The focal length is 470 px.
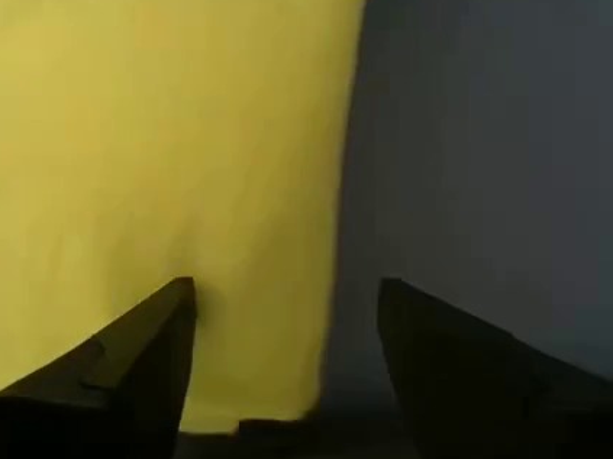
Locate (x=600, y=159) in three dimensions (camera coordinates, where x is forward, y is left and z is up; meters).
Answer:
(0.169, -0.098, 0.024)

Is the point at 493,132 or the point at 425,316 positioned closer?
the point at 425,316

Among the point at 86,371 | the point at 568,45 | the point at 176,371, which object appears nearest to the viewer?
the point at 86,371

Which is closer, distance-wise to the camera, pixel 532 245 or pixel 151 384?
pixel 151 384

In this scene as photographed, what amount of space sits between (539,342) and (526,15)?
111 mm

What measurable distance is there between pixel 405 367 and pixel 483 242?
80mm

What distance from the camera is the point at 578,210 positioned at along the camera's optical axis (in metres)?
0.17

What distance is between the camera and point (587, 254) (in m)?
0.17

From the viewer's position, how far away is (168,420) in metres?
0.08

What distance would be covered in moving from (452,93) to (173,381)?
0.435 ft

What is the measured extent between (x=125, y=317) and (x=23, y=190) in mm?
71

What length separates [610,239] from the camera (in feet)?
0.55

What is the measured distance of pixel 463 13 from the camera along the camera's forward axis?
0.549 ft

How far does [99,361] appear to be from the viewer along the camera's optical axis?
64 mm

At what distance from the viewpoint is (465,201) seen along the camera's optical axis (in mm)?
163

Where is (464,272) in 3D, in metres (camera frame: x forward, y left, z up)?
(0.161, -0.051, -0.014)

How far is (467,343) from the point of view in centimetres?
7.7

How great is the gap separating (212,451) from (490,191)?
0.12 m

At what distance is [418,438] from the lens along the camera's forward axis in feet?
0.30

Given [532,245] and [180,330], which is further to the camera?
[532,245]

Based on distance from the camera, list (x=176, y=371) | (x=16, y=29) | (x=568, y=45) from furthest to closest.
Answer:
(x=568, y=45)
(x=16, y=29)
(x=176, y=371)

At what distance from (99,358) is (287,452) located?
0.305 ft

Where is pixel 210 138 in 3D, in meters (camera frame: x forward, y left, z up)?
(0.126, 0.026, 0.025)
